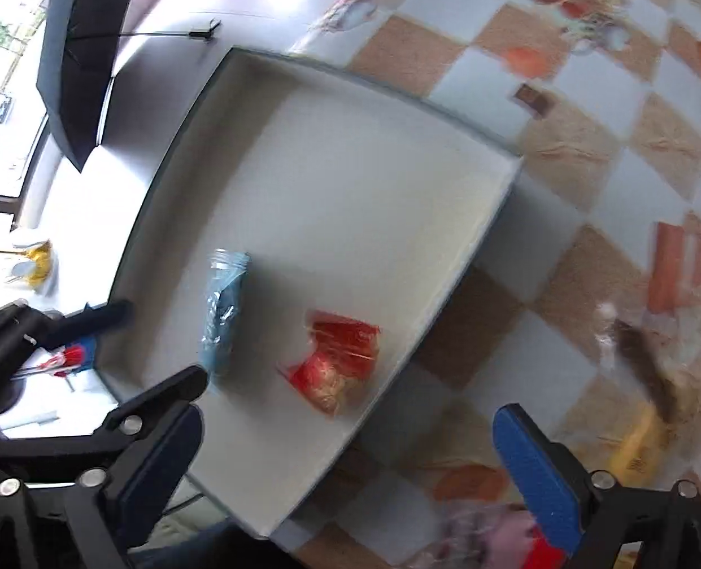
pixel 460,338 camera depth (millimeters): 221
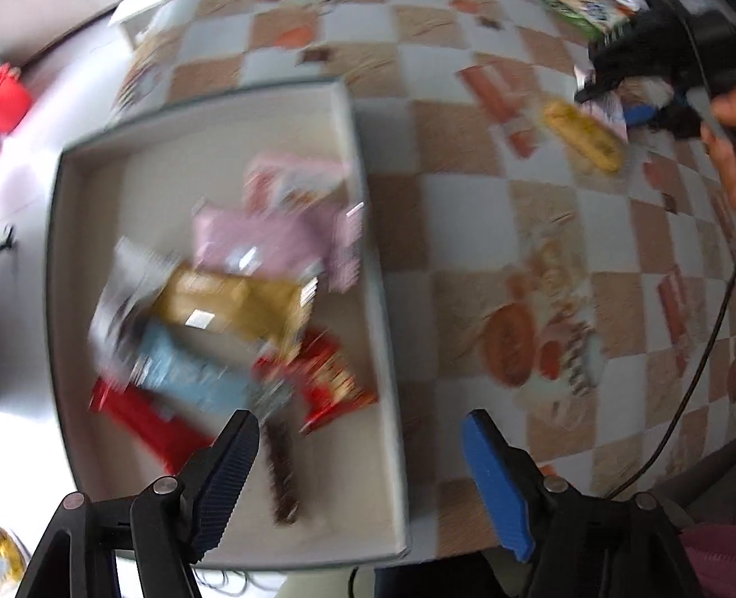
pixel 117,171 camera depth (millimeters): 194
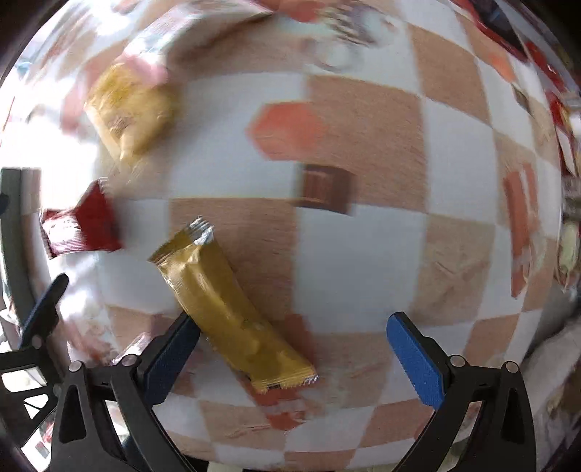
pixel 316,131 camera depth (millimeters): 90
